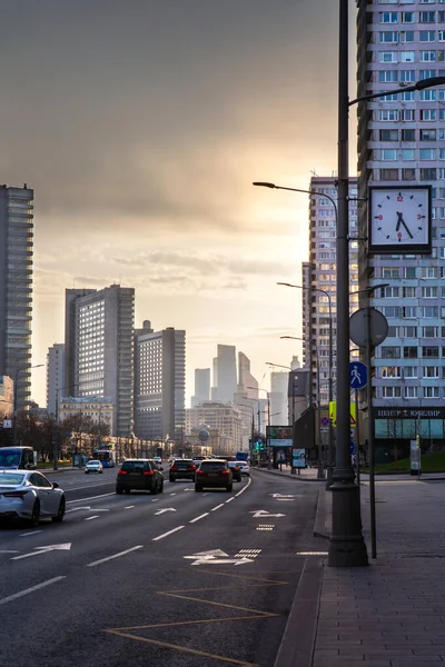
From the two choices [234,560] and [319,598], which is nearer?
[319,598]

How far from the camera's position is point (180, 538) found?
70.0 feet

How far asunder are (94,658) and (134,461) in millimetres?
35461

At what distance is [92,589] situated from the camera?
12.9 metres

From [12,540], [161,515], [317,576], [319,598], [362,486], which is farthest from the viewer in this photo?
[362,486]

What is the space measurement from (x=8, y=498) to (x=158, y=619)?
13.8 metres

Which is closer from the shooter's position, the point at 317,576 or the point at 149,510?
the point at 317,576

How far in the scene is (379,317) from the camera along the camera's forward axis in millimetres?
16531

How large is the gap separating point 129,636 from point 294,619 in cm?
171

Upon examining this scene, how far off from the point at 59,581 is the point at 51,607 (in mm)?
2324

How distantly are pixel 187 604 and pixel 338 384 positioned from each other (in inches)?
202

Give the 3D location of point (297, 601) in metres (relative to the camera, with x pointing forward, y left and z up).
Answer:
(11.32, -0.86, -3.07)

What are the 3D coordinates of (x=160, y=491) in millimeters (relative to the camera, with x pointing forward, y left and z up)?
(46125, 2872, -7373)

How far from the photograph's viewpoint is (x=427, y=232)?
50.2 feet

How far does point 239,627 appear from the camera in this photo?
33.6 ft

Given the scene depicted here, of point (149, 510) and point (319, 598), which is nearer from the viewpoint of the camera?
point (319, 598)

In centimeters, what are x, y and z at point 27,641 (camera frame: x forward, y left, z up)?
(925, 182, -288)

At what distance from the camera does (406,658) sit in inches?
318

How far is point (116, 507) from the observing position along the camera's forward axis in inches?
1308

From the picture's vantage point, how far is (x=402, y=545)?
18656 mm

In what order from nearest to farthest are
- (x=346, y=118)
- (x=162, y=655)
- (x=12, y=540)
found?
(x=162, y=655) < (x=346, y=118) < (x=12, y=540)

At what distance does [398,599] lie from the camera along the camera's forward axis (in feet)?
37.5

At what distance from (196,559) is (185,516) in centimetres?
1219
